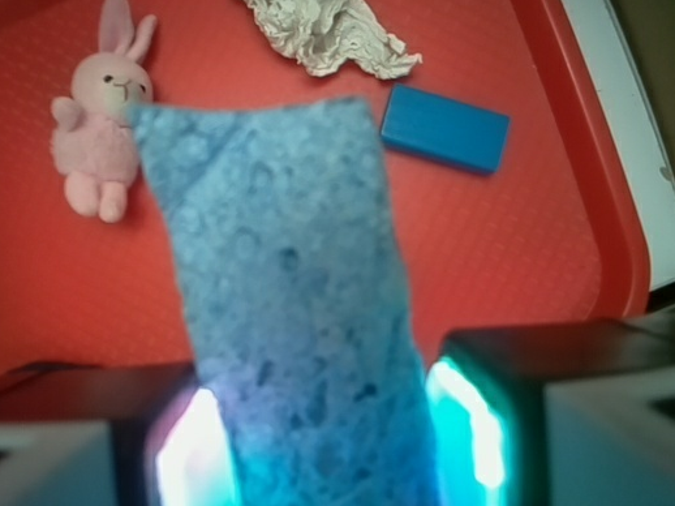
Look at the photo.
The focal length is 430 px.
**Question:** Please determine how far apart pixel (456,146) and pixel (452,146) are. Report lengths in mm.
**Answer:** The distance is about 2mm.

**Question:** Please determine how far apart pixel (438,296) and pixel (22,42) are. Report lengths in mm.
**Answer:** The distance is about 270mm.

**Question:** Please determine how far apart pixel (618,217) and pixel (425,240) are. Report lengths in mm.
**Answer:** The distance is about 99mm.

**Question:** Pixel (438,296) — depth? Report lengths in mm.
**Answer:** Around 230mm.

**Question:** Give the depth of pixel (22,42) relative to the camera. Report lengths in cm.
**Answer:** 22.0cm.

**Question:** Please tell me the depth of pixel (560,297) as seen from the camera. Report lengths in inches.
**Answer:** Pixel (560,297) sits about 9.1in away.

